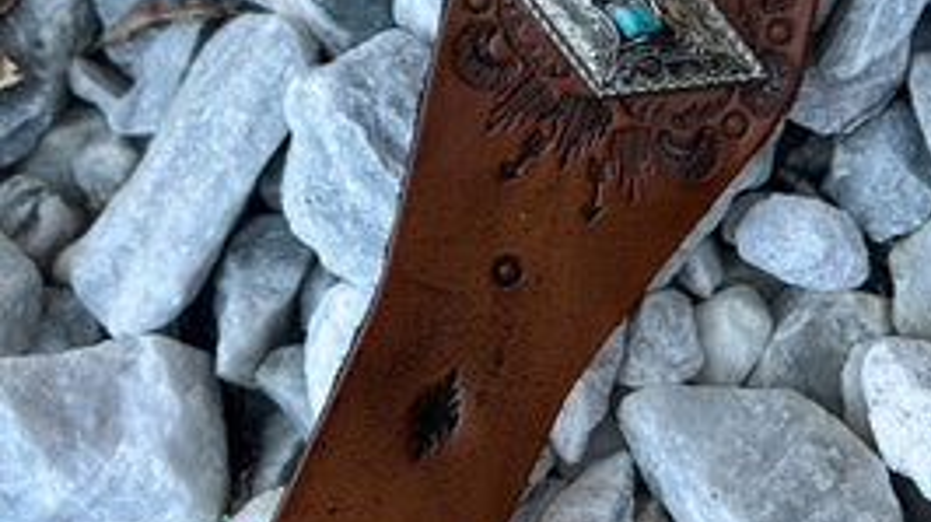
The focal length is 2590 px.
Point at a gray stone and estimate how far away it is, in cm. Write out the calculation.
Position in the image: (190, 180)
Endpoints: (110, 331), (281, 22)
Size in the image = sqrt((281 - 110)**2 + (331 - 22)**2) = 353 px
True size ~ 4.9 cm
Distance from the camera = focal length * true size / size in the image = 2590 * 4.9 / 353 = 36.0 cm
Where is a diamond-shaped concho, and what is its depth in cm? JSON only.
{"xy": [631, 19], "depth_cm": 33.9}
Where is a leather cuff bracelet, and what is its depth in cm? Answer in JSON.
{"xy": [586, 124], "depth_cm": 33.9}
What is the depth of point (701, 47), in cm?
34.3
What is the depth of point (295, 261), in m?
0.362
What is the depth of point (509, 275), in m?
0.333
